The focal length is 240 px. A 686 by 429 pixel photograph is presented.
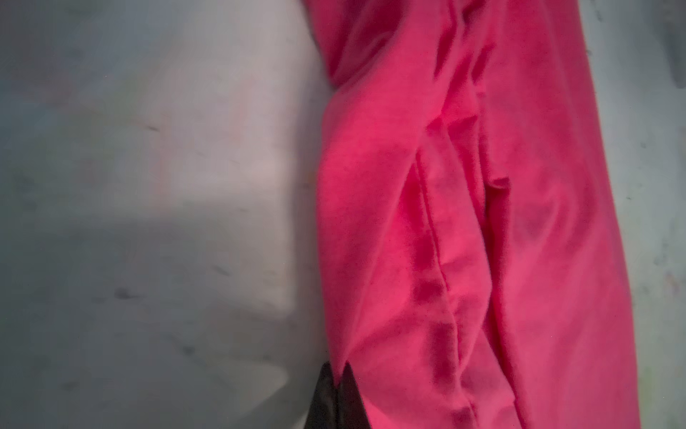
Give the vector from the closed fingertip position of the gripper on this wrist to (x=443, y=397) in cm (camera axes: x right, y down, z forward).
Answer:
(5.1, 2.0, 1.5)

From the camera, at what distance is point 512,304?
0.127 metres

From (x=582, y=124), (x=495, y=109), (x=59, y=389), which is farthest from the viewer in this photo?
(x=582, y=124)

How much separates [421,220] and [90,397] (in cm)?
12.6

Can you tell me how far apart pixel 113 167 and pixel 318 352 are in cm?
9.2

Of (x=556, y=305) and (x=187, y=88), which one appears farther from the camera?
(x=556, y=305)

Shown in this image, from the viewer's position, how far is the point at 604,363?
166 mm

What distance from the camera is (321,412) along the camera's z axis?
6.7 centimetres

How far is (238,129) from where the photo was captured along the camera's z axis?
3.41 inches

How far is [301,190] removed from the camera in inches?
3.69

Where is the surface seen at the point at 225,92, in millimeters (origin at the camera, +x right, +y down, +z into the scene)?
(-39, -46, 85)

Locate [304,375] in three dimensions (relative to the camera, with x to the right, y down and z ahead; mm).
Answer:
(-12, 53, 95)

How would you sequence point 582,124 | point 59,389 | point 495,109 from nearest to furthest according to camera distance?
point 59,389 → point 495,109 → point 582,124

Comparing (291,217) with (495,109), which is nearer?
(291,217)

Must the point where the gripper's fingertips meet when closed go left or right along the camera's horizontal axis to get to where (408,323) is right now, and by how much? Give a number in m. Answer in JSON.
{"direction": "right", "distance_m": 0.034}

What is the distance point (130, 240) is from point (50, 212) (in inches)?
0.79

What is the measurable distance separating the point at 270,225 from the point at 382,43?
8.0 centimetres

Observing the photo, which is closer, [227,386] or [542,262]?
[227,386]

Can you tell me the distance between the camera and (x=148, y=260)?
0.077m

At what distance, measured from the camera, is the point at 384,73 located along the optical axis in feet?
0.294

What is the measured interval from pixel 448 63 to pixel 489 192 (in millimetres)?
62

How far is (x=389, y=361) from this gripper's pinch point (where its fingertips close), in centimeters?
2.7

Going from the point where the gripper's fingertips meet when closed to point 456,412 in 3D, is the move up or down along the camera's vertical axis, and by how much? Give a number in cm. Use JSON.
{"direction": "down", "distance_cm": 2.7}

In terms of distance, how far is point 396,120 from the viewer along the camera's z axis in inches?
3.65

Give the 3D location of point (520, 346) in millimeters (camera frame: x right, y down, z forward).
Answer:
(100, 58, 129)

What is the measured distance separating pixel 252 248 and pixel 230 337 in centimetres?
3.0

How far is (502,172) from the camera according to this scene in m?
0.126
